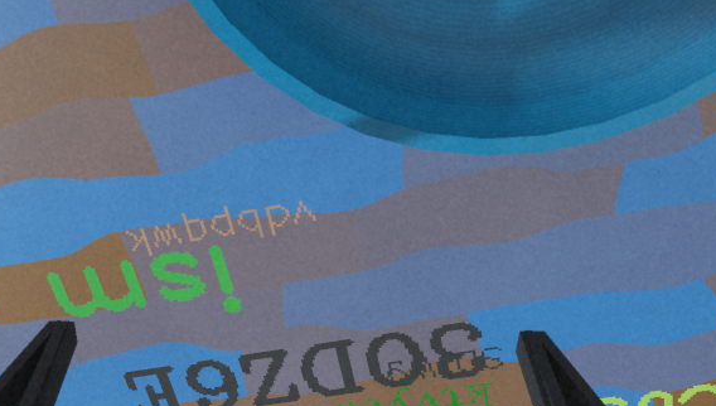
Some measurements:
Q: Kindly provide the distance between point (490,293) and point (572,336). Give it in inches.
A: Close to 1 inch.
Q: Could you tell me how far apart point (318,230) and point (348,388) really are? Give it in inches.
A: Approximately 2 inches.
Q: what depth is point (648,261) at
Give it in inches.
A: About 7 inches from the camera.
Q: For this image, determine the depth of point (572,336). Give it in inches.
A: It's roughly 7 inches from the lens.
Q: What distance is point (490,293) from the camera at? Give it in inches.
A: Its depth is about 7 inches.
